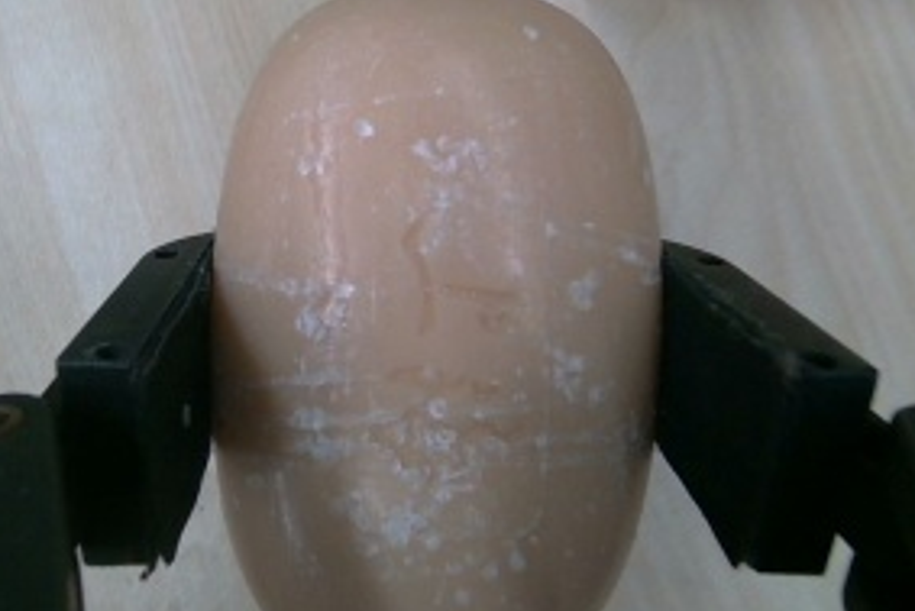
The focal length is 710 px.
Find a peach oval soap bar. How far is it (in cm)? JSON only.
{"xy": [438, 302], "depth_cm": 6.9}
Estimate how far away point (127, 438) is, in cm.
6.5
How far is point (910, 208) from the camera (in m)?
0.155
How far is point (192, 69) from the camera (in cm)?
16.0
